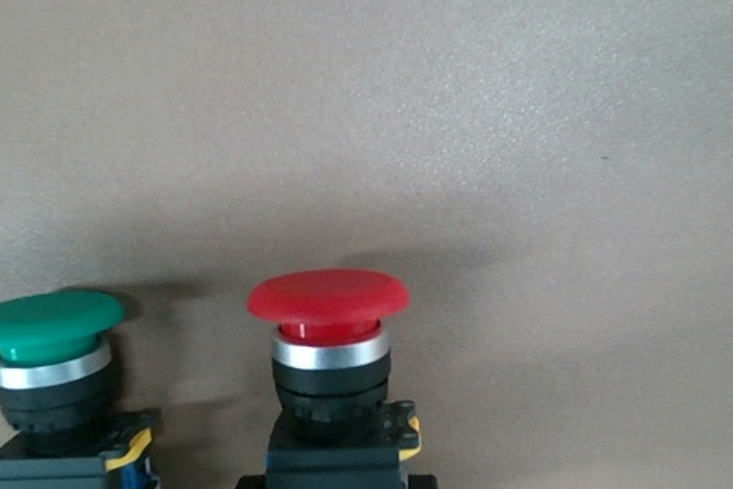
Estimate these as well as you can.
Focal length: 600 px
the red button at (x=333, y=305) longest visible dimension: 3.8 cm
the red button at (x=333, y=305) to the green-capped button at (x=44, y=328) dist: 7.5 cm
